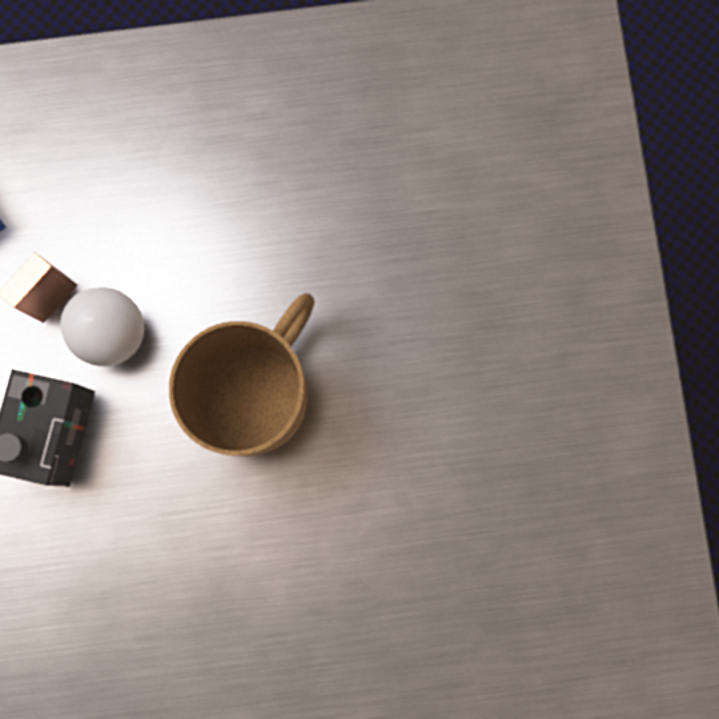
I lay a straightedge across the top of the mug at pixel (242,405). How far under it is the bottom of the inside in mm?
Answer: 79 millimeters
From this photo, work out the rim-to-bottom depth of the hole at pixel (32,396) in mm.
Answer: 24 millimeters
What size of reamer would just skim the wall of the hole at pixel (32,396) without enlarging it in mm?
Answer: 17 millimeters
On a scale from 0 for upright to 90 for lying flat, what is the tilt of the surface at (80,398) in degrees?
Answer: 0°
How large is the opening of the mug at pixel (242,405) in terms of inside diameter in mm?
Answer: 91 millimeters
